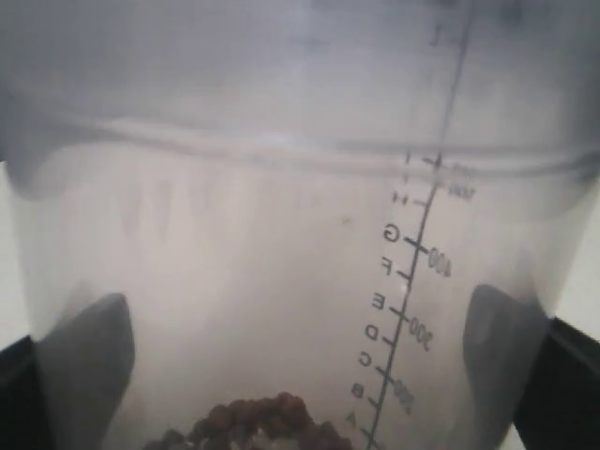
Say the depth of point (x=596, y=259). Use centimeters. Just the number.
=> 29.9
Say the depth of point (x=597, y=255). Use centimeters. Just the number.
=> 30.1
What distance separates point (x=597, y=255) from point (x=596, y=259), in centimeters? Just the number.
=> 0.3
